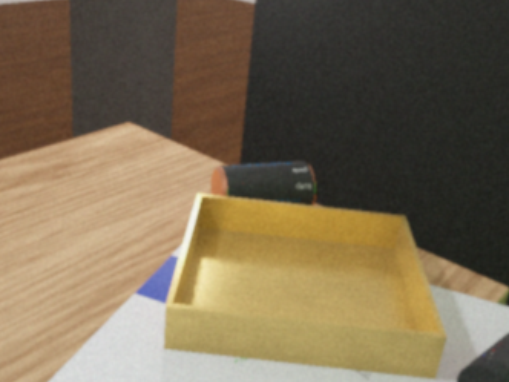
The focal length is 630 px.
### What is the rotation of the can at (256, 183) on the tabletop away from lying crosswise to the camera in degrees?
roughly 18°

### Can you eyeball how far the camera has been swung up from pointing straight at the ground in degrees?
roughly 63°

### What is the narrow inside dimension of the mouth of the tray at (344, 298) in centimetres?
roughly 20.4 cm

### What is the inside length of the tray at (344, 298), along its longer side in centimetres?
roughly 23.4 cm

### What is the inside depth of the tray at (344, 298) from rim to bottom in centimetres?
roughly 4.2 cm

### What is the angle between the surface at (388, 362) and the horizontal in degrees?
roughly 90°

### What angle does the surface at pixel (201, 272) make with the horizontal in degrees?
roughly 0°

